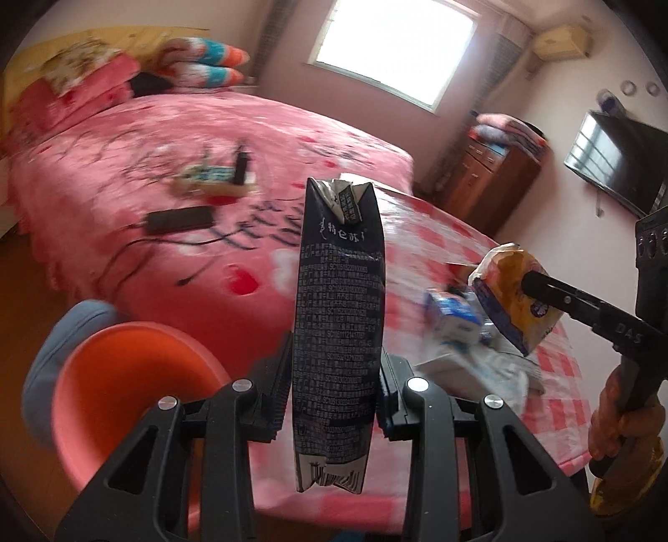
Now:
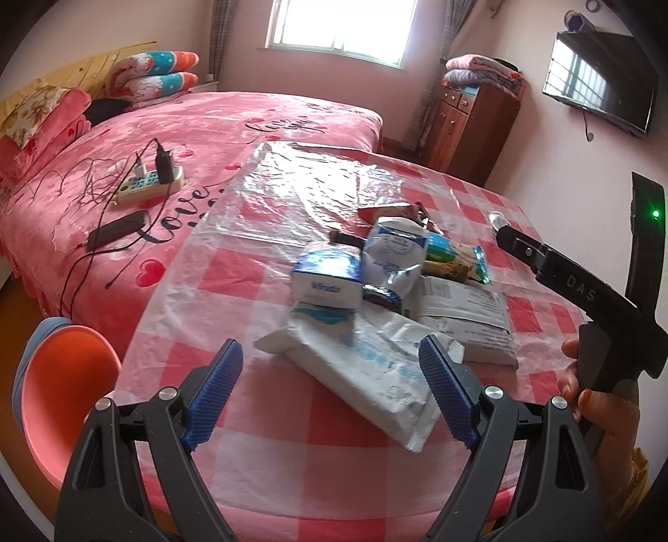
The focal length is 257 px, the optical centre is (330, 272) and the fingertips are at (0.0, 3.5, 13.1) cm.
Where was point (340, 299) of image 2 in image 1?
[468, 337]
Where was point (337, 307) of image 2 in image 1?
[463, 342]
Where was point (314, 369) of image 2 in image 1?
[466, 384]
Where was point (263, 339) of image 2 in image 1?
[427, 363]
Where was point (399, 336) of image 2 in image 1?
[497, 364]
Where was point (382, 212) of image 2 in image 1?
[465, 270]
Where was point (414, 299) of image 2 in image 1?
[495, 340]
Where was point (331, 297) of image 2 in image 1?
[464, 335]
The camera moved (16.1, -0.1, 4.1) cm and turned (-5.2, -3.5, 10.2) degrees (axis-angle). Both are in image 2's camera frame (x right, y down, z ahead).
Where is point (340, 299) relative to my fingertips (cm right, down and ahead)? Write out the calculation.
Match in image 1: (468, 337)
Lens distortion: too large to triangulate
Depth by eye: about 19.0 cm
Right of the camera = (x - centre x) * depth / focal length = (340 - 330) * 19.0 / 257 = 0.7 cm
Down from the camera = (y - centre y) * depth / focal length = (299 - 272) * 19.0 / 257 = 2.0 cm
From the fingertips = (right, down, depth) - fingertips = (0.7, 2.0, 19.0) - (0.0, 3.5, 13.1) = (0.7, -1.5, 5.9) cm
Between the fingers? no
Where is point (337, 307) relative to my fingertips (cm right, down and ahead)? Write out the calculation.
Match in image 1: (463, 342)
Lens distortion: too large to triangulate
Depth by eye: about 19.3 cm
Right of the camera = (x - centre x) * depth / focal length = (337 - 330) * 19.3 / 257 = 0.5 cm
Down from the camera = (y - centre y) * depth / focal length = (307 - 272) * 19.3 / 257 = 2.6 cm
From the fingertips = (right, down, depth) - fingertips = (0.5, 2.6, 19.3) - (0.0, 3.5, 13.1) = (0.5, -0.9, 6.2) cm
Between the fingers? no
